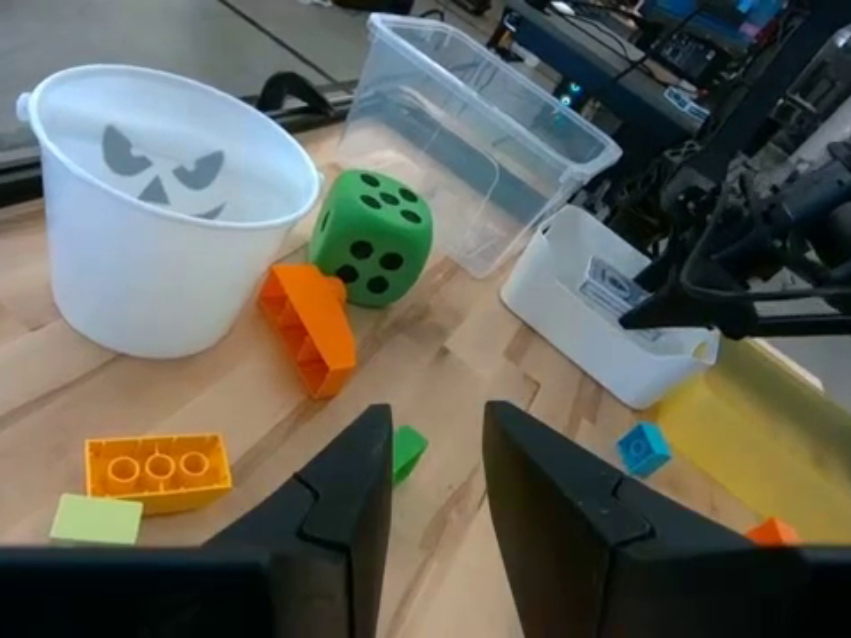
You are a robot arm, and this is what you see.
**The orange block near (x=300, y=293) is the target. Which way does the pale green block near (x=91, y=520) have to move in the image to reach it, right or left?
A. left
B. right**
B

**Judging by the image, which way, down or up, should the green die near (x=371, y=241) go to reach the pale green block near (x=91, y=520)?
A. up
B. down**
B

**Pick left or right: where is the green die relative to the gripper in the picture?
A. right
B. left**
B

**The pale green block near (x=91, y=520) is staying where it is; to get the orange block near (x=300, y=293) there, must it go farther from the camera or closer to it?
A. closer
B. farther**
A

